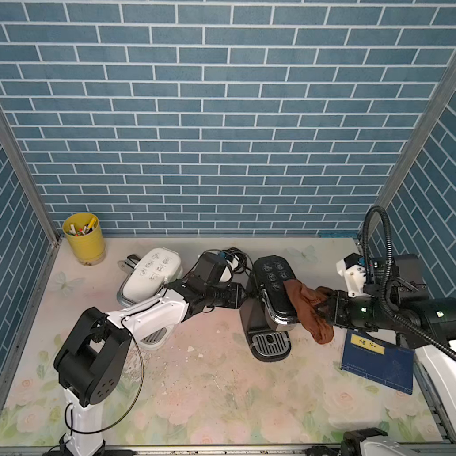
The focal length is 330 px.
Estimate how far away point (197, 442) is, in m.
0.793
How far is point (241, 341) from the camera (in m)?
0.958
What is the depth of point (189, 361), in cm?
92.2
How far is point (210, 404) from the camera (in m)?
0.848
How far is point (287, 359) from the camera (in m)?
0.922
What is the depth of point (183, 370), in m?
0.909
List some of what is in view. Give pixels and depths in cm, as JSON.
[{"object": "yellow pen cup", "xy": [84, 233], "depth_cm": 103.9}]
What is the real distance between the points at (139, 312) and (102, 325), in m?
0.067
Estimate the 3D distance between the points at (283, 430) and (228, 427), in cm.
13.8
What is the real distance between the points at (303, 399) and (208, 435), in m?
0.267
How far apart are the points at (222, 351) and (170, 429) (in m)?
0.247
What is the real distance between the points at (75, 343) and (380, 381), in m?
0.810
